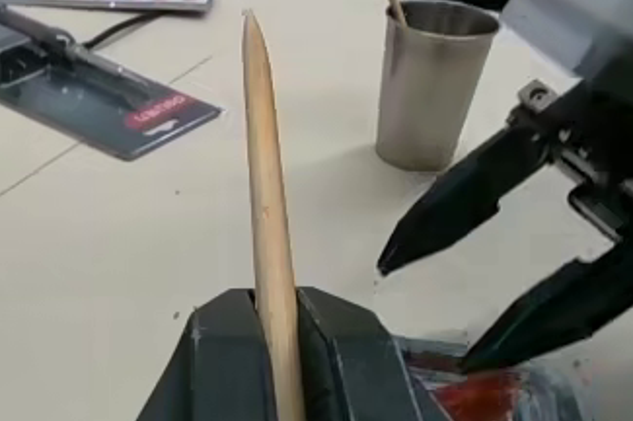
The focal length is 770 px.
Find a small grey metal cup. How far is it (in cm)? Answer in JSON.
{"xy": [437, 55], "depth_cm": 41.5}
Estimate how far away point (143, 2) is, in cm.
65.3
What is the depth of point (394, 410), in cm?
7.0
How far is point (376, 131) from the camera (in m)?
0.495
